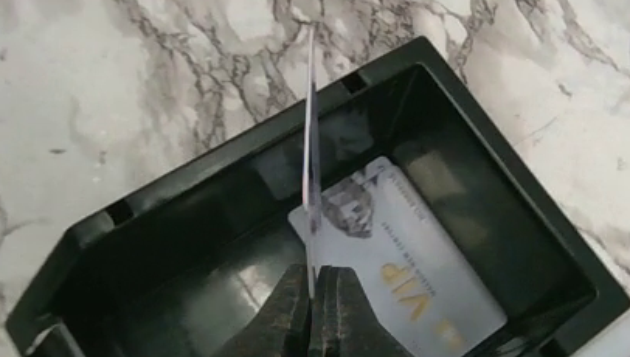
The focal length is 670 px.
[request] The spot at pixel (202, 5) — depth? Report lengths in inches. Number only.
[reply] 13.2
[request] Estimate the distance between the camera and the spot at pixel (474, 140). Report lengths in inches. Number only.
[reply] 9.3
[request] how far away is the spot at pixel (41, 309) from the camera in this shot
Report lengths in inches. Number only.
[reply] 9.0
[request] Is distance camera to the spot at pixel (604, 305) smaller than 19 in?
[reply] Yes.
